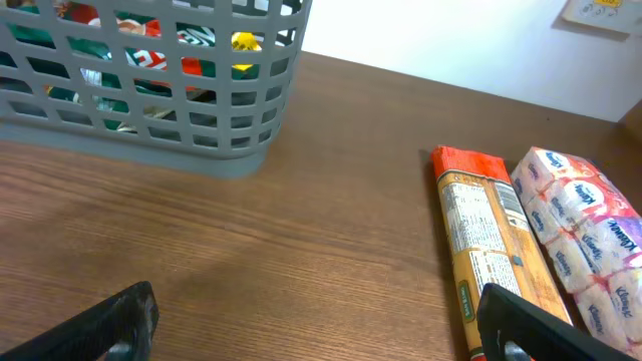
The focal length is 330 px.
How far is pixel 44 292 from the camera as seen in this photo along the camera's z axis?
0.216 metres

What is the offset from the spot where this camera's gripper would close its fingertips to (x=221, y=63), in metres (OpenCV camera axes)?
(-0.064, -0.111, 0.119)

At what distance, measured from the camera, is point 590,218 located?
0.963ft

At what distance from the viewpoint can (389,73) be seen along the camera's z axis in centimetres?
57.9

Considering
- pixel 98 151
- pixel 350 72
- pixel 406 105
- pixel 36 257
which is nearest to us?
pixel 36 257

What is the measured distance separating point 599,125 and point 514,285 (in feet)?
1.713

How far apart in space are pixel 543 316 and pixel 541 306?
0.219 m

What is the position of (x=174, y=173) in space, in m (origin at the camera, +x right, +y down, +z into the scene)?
(-0.139, -0.005, 0.313)

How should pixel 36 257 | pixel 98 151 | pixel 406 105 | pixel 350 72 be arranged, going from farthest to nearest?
pixel 350 72 > pixel 406 105 > pixel 98 151 > pixel 36 257

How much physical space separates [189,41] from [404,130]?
1.026ft

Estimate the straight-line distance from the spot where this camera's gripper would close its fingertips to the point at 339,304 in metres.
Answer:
0.166

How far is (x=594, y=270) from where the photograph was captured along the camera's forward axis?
10.87 inches

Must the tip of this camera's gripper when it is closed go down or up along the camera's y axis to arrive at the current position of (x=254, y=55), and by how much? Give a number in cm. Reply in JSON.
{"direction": "up", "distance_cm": 11.7}

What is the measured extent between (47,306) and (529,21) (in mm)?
681

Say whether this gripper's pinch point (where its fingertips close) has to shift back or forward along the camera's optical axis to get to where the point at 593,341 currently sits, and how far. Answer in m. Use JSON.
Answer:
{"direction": "back", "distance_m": 0.032}

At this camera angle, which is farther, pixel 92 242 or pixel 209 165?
pixel 209 165

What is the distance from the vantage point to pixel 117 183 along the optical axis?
0.293 m

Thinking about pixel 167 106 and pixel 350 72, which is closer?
pixel 167 106

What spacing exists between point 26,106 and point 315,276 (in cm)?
27.0

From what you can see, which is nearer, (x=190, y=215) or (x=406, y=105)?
(x=190, y=215)

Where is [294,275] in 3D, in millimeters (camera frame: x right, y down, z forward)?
(-19, 76, 259)

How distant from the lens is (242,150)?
0.285 m

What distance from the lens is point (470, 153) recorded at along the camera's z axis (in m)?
0.375

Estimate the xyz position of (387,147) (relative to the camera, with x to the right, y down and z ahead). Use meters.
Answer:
(0.087, -0.039, 0.410)

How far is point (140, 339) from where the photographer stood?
8.7 centimetres

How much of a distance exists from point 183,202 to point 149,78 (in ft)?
0.369

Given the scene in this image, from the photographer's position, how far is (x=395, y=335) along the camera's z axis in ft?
0.783
